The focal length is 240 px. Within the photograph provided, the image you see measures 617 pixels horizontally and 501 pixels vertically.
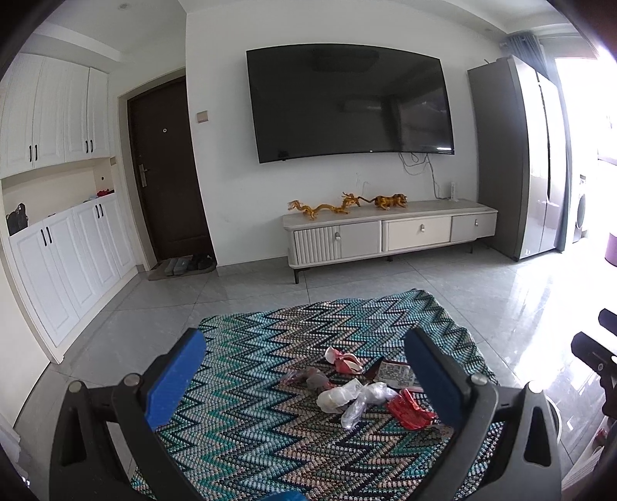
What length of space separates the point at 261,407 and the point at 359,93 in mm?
1810

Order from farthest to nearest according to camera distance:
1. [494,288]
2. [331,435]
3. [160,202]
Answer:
[160,202] > [494,288] > [331,435]

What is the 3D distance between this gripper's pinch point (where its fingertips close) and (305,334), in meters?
0.359

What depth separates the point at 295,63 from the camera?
1223 millimetres

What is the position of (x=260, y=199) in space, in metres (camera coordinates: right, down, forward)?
(-0.320, -0.436, 1.651)

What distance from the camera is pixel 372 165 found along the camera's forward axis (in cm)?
162.4

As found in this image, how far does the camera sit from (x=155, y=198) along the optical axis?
83.62 inches

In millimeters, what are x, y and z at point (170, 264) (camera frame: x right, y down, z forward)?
(-1323, 46, 2063)

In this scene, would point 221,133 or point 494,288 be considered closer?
point 494,288

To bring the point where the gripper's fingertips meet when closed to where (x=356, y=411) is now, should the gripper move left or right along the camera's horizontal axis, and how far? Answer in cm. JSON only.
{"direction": "right", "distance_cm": 7.1}

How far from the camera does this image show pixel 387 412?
0.926 ft

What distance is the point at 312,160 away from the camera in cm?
156.9

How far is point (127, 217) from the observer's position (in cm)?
196.0

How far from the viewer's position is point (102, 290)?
1.543 meters

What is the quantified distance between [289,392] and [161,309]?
154.3 centimetres

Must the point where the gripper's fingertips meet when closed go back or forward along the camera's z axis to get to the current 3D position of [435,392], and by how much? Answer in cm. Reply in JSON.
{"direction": "back", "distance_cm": 5.9}

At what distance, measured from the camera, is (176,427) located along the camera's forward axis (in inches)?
10.74

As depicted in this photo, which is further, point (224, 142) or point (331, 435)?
point (224, 142)

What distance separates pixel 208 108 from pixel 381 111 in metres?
1.261

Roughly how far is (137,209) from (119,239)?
0.404 m

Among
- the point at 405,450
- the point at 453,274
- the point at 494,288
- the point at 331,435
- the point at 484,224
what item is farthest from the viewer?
the point at 484,224

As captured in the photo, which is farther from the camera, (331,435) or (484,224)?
(484,224)

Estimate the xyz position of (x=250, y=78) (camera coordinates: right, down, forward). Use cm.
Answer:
(-37.1, -123.3, 123.4)

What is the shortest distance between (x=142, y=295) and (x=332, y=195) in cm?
180.7

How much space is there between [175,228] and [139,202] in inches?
21.32

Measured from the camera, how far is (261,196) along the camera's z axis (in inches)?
64.70

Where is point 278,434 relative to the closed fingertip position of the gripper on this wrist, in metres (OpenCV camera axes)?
(-0.038, 0.218, 0.141)
